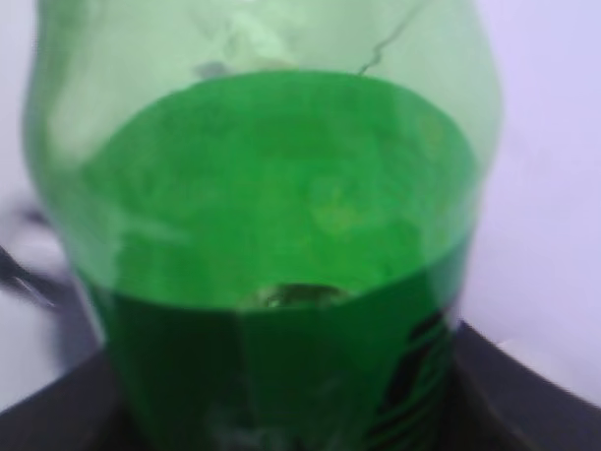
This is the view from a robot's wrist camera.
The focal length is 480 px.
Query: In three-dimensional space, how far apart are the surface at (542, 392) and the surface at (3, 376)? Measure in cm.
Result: 19.4 centimeters.
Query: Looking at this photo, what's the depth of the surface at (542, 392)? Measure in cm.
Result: 7.2 centimeters.
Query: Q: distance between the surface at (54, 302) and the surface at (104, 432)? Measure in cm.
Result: 17.1 centimeters.
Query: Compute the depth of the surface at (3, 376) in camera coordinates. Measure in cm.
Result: 19.0 centimeters.
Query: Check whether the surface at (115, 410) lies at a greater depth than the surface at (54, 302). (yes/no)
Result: No.
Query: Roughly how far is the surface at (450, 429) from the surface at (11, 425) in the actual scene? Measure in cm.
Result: 6.1 centimeters.
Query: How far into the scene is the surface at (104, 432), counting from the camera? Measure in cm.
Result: 6.2 centimeters.
